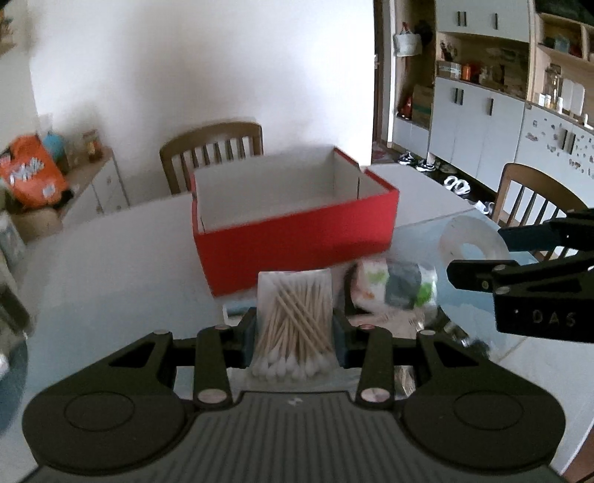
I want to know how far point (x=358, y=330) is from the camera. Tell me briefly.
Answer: Depth: 0.103 m.
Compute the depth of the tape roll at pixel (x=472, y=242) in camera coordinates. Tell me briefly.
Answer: Maybe 0.170 m.
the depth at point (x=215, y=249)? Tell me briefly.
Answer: Around 0.317 m.
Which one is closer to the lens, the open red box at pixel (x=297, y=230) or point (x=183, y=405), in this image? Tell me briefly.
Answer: Point (x=183, y=405).
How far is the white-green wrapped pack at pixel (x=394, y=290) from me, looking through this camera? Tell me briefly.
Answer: 0.322 m from the camera.
